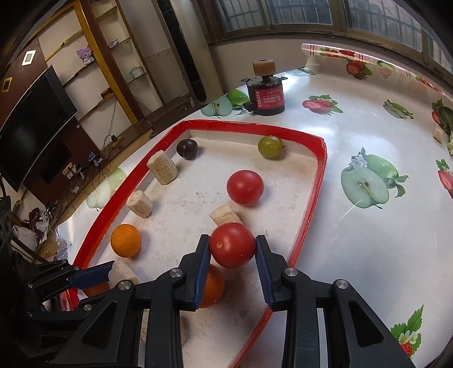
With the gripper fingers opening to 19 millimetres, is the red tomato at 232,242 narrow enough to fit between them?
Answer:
no
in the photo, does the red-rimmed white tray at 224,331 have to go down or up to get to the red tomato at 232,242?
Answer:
up
